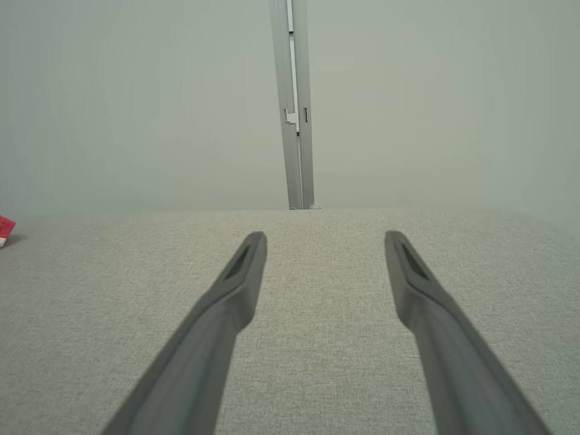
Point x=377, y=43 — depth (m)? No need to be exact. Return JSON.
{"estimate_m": 0.57}
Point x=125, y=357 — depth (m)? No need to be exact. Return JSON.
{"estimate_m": 0.27}
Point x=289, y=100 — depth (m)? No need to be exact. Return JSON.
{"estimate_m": 0.65}
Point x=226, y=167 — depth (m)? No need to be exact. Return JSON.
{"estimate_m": 0.76}
